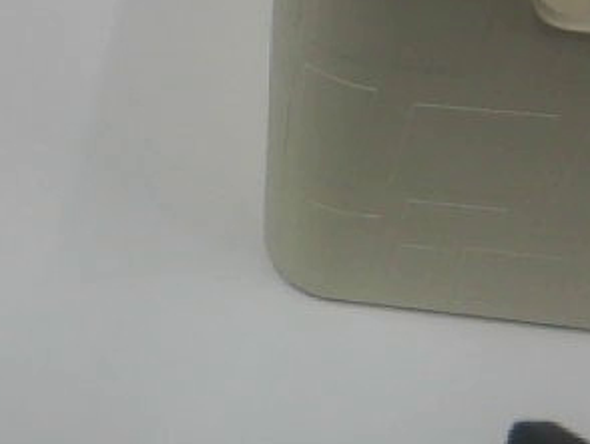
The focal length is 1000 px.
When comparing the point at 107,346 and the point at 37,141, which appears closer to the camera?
the point at 107,346

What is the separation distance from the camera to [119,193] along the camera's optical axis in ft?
1.528

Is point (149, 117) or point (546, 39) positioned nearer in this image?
point (546, 39)

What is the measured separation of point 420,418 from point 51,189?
19.5cm

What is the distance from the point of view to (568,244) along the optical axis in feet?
1.292

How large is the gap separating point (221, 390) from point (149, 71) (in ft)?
0.642

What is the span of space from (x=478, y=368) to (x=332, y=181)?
0.109 metres

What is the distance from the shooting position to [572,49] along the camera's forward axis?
31.8 centimetres

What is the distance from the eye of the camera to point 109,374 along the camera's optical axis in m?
0.402

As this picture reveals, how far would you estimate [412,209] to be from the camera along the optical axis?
383mm

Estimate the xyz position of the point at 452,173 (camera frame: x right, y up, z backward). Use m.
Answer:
(0.055, 0.017, -0.366)

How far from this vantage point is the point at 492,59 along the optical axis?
323 mm

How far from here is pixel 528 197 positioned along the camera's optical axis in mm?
373

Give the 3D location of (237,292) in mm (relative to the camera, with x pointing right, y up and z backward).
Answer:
(-25, -31, -436)

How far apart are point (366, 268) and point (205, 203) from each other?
3.63 inches

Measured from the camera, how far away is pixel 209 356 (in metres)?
0.413

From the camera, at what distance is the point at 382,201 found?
0.380 metres

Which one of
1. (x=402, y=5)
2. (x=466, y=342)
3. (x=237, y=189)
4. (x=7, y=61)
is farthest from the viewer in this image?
(x=7, y=61)

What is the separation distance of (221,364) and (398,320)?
0.079m

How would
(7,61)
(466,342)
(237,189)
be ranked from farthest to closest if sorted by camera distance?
(7,61)
(237,189)
(466,342)

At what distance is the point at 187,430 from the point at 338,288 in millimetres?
89

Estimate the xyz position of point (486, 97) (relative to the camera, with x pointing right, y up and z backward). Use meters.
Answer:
(0.061, 0.040, -0.335)

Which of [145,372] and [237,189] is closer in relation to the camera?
[145,372]
